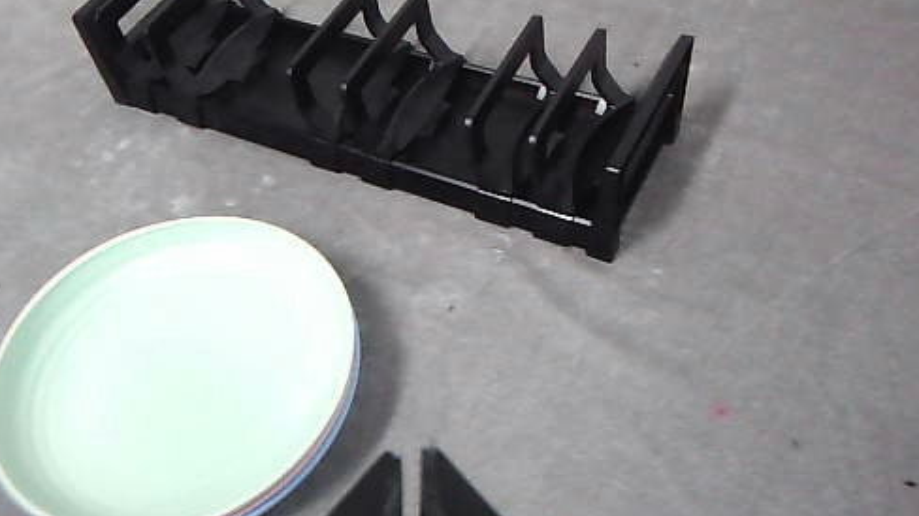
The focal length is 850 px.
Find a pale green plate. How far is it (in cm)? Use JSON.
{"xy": [168, 383], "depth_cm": 49.0}
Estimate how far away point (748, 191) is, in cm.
52.6
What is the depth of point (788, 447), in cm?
42.7
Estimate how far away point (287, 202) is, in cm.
57.2
